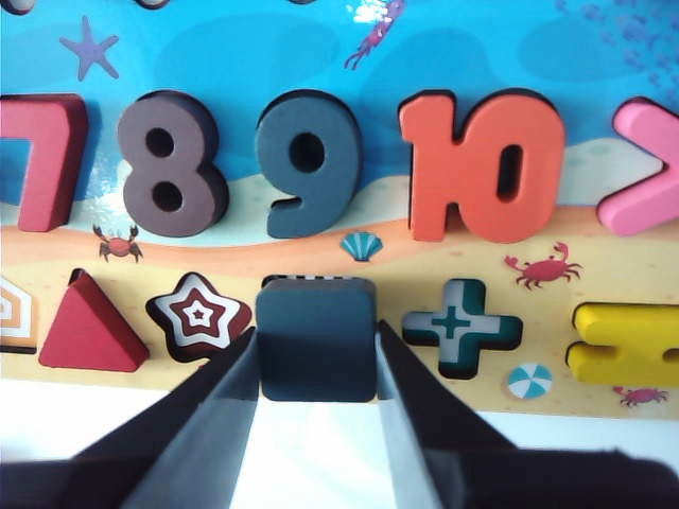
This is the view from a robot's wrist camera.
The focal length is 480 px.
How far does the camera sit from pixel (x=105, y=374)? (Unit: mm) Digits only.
172
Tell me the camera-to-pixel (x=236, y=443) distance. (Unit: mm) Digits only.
105
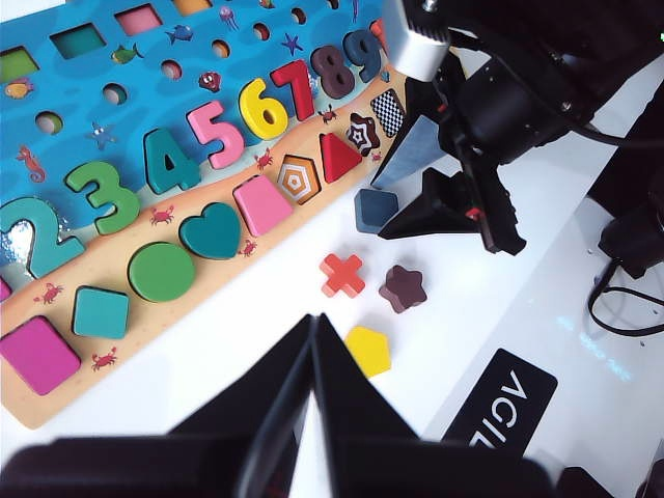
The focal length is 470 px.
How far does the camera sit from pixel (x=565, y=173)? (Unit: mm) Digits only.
466
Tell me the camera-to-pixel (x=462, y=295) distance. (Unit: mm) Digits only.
358
